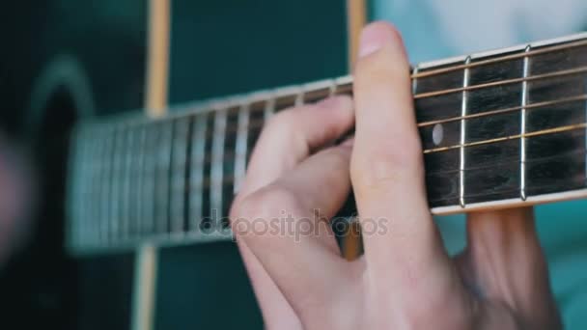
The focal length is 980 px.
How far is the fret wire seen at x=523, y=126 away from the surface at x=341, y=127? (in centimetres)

About 7.3 cm

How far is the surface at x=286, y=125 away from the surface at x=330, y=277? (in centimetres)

About 6.6 cm

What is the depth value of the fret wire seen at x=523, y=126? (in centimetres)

About 28.1 cm

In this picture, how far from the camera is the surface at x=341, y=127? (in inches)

About 13.2 in

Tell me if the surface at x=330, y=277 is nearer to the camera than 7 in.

No

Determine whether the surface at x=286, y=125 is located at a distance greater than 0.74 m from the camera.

No

